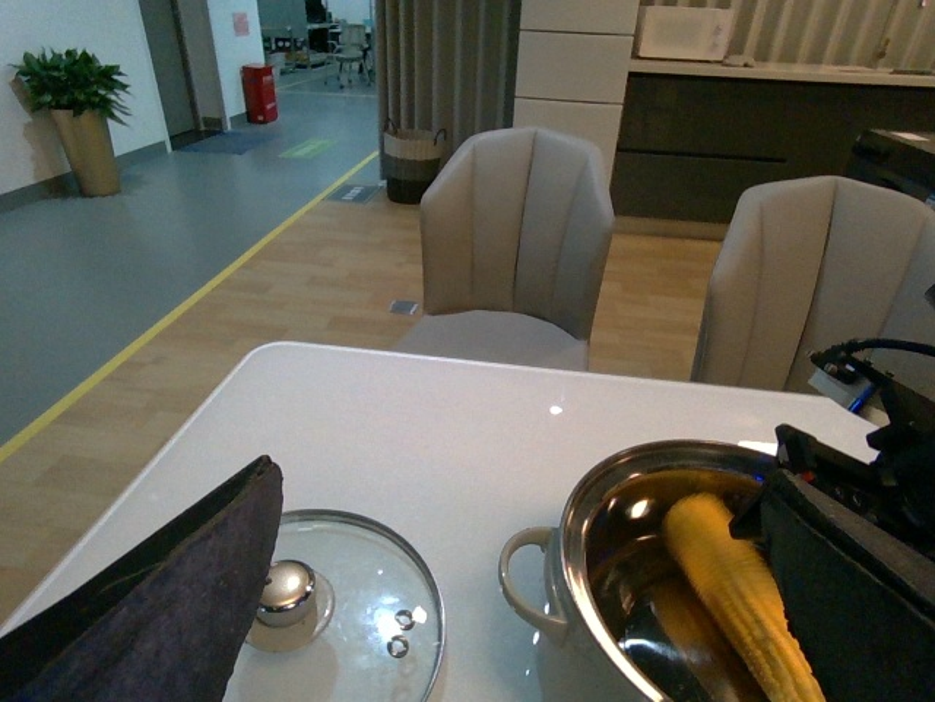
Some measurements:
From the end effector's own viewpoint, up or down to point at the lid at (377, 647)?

down

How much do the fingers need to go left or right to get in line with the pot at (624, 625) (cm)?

right 10.5

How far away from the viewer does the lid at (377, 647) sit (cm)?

44.5

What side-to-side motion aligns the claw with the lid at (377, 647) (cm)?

left 7.6

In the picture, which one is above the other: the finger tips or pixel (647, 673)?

the finger tips

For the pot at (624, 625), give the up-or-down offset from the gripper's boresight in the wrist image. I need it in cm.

down 30.1

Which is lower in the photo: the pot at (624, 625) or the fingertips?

the pot at (624, 625)

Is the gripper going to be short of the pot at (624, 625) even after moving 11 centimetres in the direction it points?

yes

